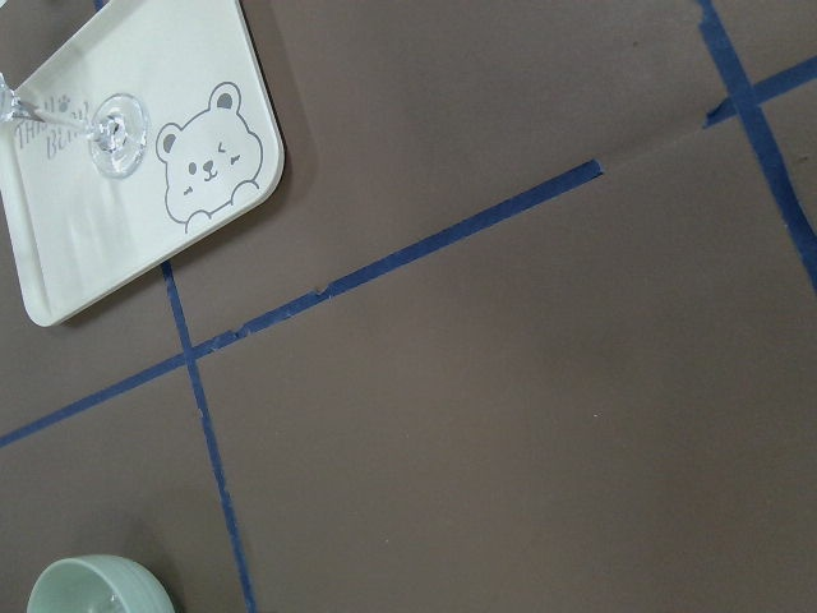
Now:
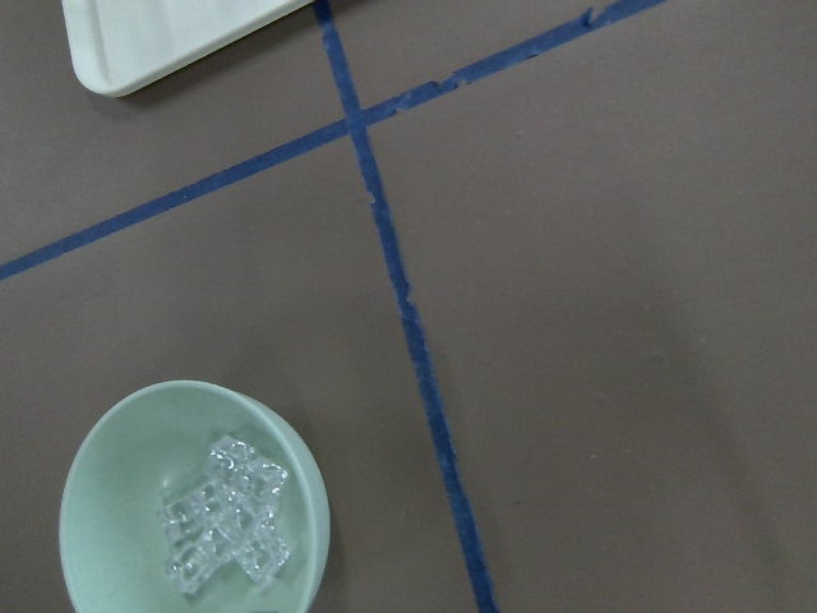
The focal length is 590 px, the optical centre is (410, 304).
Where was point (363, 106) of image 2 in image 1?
[192, 344]
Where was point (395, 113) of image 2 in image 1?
[211, 351]
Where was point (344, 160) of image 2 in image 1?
[184, 383]
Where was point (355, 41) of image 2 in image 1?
[186, 294]
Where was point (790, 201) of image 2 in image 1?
[438, 444]
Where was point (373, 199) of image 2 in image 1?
[201, 414]
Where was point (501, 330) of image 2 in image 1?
[276, 517]
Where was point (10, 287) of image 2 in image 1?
[10, 452]
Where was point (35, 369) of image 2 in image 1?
[27, 512]
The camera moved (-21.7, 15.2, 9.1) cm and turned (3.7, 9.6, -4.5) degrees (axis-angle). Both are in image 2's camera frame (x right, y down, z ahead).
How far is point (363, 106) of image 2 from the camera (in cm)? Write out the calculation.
Match in image 1: (192, 344)
Lens distortion: small
Without the rotation = (192, 344) rotated by (-3.7, -9.6, 4.5) degrees = (65, 365)
Parallax in x = 65 - 363 = -298 px
Pixels from centre = 65 - 410 = -345 px
Depth = (focal length * move right - pixels from centre * move ahead) / parallax = (590 * (-21.7) - (-345) * 9.1) / (-298) = (-12803 - (-3139.5)) / (-298) = -9663.5 / (-298) = 32.4 cm
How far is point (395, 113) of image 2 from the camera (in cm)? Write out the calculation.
Match in image 1: (211, 351)
Lens distortion: small
Without the rotation = (211, 351) rotated by (-3.7, -9.6, 4.5) degrees = (86, 373)
Parallax in x = 86 - 395 = -309 px
Pixels from centre = 86 - 410 = -324 px
Depth = (focal length * move right - pixels from centre * move ahead) / parallax = (590 * (-21.7) - (-324) * 9.1) / (-309) = (-12803 - (-2948.4)) / (-309) = -9854.6 / (-309) = 31.9 cm
